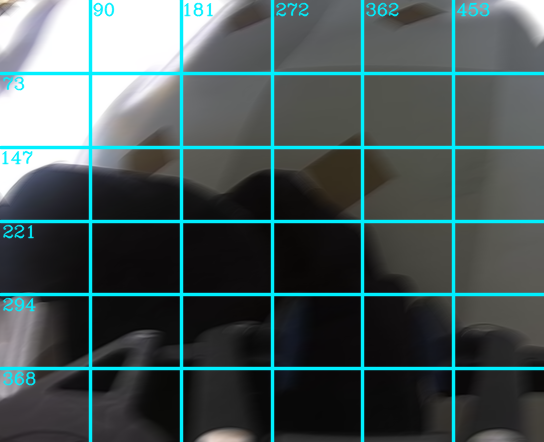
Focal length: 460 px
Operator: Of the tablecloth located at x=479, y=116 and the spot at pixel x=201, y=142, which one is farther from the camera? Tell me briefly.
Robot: That's the spot at pixel x=201, y=142.
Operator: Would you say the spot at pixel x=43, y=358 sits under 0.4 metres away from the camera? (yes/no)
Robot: Yes.
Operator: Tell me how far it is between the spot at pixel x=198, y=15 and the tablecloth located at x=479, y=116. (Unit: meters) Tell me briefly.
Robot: That's roughly 0.404 metres.
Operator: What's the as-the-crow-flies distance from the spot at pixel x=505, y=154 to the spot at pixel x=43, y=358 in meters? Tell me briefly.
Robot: Close to 0.343 metres.
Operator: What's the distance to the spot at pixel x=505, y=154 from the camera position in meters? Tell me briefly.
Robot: I'd estimate 0.241 metres.
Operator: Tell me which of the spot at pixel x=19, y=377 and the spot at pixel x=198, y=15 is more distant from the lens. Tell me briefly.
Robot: The spot at pixel x=198, y=15, by depth.
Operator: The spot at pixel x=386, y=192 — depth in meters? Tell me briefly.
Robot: It's about 0.260 metres away.
